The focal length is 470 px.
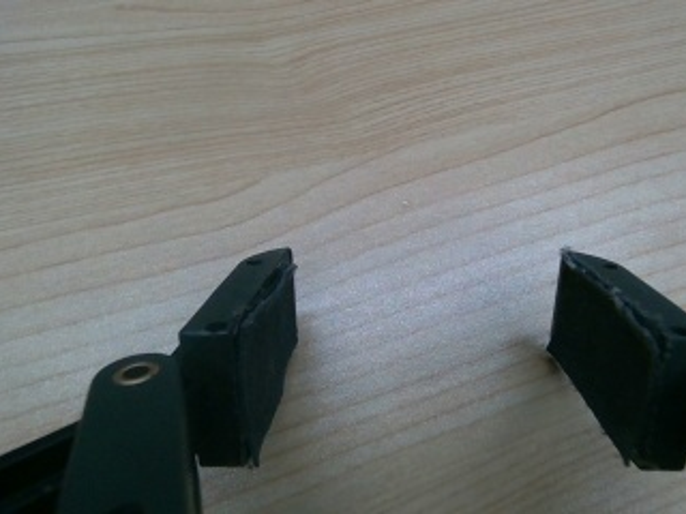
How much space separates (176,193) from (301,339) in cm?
5.6

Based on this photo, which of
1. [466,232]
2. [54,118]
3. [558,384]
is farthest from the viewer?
[54,118]

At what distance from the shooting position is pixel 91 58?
163 mm

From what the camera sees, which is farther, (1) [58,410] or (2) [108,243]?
(2) [108,243]

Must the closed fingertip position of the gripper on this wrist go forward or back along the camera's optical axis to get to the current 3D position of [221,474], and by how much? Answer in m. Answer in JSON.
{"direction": "back", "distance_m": 0.019}

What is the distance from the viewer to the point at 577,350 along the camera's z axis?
82mm

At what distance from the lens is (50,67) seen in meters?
0.16

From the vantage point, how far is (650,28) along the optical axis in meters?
0.17

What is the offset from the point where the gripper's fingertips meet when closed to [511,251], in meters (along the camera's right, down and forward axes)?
(0.025, -0.009, 0.007)

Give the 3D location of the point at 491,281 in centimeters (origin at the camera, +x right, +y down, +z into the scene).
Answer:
(3.8, 0.6, 11.5)

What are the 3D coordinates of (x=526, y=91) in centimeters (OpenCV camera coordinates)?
(6.1, -5.6, 15.1)

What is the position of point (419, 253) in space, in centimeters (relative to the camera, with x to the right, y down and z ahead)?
(2.0, -0.1, 12.0)

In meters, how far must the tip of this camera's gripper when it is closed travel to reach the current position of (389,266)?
0.01

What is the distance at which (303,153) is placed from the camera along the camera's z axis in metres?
0.14

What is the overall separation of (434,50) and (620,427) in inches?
5.39

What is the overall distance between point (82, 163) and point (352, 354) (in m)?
0.10

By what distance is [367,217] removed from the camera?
126 millimetres

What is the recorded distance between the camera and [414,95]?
0.15 m

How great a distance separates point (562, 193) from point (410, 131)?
49 mm

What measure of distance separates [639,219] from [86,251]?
0.15 m

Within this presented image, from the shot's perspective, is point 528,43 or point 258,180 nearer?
point 258,180

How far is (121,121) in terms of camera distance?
5.81 inches

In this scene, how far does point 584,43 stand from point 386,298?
128 mm

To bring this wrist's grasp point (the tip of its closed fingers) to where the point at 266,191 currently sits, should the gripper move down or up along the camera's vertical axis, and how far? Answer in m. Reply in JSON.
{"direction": "up", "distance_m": 0.026}

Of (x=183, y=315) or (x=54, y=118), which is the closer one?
(x=183, y=315)

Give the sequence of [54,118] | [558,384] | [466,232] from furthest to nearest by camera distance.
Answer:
[54,118], [466,232], [558,384]

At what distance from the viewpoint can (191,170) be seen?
136 millimetres
